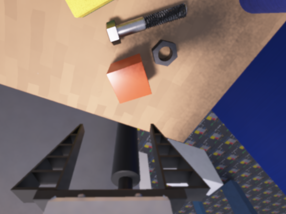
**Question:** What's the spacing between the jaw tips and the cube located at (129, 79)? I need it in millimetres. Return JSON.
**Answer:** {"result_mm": 100}

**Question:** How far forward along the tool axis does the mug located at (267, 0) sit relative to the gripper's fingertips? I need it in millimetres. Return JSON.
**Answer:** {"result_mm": 110}

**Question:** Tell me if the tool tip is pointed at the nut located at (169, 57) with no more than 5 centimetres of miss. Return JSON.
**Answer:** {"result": false}

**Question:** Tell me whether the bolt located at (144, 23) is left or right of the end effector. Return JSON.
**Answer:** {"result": "right"}

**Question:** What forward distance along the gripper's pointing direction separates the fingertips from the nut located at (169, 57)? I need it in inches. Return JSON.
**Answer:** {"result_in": 5.6}

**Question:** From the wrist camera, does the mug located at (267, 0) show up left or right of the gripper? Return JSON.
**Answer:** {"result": "right"}

